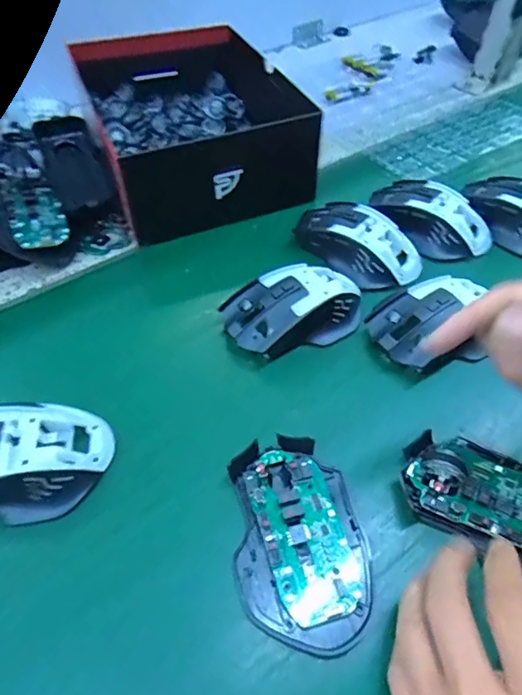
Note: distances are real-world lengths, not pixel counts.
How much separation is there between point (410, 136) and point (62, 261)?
413mm

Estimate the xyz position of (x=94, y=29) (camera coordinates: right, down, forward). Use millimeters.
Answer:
(-443, -846, 1316)

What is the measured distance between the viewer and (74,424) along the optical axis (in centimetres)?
31.9

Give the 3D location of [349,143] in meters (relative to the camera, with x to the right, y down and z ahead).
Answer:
(0.102, -0.235, 0.570)

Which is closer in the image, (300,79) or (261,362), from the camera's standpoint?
(261,362)

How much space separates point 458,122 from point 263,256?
0.33 metres

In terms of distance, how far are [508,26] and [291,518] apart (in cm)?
66.3

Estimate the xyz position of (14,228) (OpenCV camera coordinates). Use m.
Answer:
(-0.211, -0.102, 0.425)

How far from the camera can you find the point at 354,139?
57.5cm

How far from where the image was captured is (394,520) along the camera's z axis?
298 mm

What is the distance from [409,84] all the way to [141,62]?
356 millimetres

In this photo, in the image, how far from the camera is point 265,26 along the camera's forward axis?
1198 millimetres

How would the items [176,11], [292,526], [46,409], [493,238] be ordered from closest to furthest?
[292,526]
[46,409]
[493,238]
[176,11]

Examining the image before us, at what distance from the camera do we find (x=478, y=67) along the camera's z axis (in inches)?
26.35

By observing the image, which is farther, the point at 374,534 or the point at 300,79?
the point at 300,79

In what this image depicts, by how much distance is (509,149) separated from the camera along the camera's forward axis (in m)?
0.56

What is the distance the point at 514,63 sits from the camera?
65.8 cm

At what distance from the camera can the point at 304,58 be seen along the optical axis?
741 millimetres

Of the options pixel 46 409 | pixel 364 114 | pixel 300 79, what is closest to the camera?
pixel 46 409

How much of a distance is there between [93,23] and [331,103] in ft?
3.37

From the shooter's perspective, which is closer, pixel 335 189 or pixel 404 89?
pixel 335 189

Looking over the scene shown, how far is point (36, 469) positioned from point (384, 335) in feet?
0.81

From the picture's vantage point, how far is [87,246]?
45.1 centimetres
